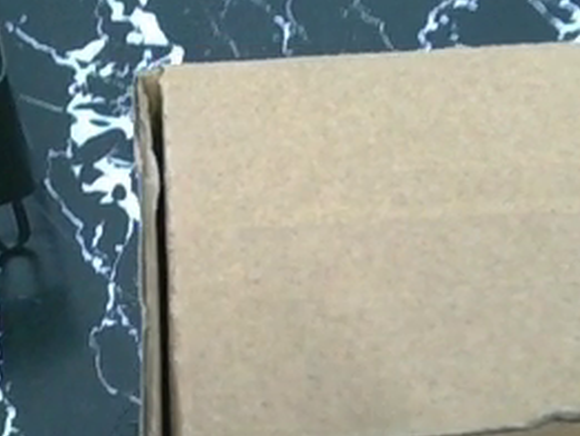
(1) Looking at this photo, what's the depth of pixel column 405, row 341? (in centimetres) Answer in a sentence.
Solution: In camera coordinates, pixel column 405, row 341 has a depth of 7.8 centimetres.
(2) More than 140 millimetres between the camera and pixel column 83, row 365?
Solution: Yes.
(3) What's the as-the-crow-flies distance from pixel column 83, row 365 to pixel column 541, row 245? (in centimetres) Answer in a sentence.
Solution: The distance of pixel column 83, row 365 from pixel column 541, row 245 is about 22.6 centimetres.
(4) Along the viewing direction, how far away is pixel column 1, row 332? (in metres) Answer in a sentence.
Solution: In this image, the depth of pixel column 1, row 332 is roughly 0.296 metres.
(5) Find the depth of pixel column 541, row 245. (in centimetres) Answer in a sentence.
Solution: Measured from the camera, pixel column 541, row 245 is 8.8 centimetres away.
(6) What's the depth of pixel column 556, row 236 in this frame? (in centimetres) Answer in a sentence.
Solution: The z-distance from the camera to pixel column 556, row 236 is 8.9 centimetres.
